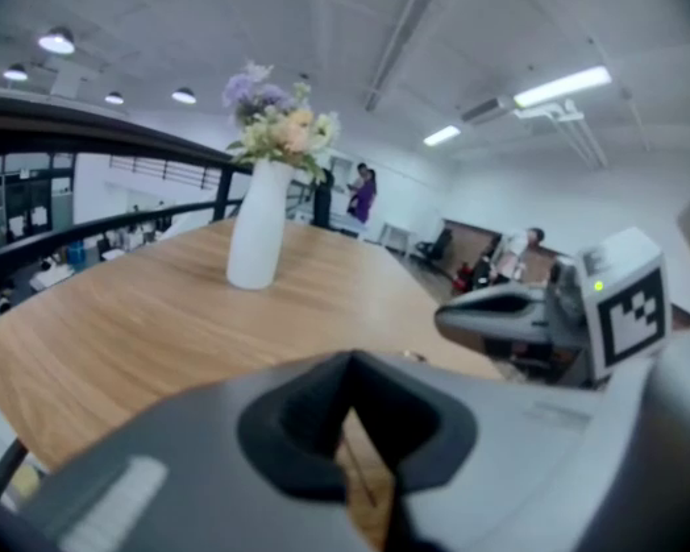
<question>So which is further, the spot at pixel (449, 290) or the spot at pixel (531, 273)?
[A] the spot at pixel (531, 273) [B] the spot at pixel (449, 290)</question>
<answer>[B]</answer>
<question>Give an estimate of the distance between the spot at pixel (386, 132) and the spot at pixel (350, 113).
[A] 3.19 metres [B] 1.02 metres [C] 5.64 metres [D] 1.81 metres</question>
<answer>[B]</answer>
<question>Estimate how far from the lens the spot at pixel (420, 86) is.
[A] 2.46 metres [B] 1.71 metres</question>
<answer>[A]</answer>
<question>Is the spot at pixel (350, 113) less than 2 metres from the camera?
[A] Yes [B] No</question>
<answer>[B]</answer>
